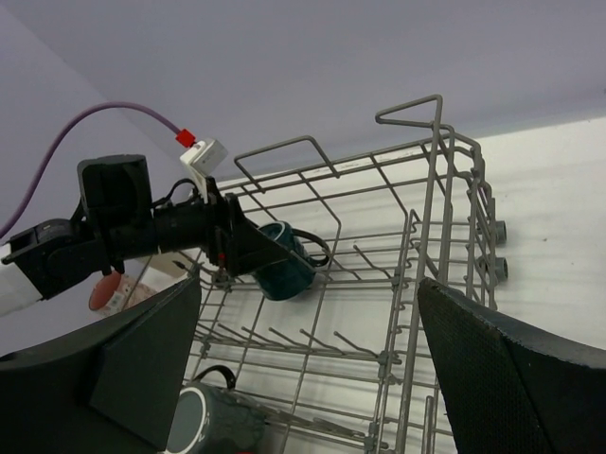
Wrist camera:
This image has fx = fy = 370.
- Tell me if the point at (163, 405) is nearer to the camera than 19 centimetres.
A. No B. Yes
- B. Yes
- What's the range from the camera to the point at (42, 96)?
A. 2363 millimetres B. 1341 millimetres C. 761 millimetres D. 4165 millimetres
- C. 761 millimetres
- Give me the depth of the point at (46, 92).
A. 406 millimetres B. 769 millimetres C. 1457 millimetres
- B. 769 millimetres
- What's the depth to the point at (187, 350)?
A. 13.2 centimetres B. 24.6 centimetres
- A. 13.2 centimetres
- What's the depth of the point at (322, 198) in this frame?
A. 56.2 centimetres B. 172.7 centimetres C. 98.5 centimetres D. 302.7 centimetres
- A. 56.2 centimetres
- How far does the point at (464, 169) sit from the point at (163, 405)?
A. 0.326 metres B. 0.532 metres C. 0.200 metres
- B. 0.532 metres
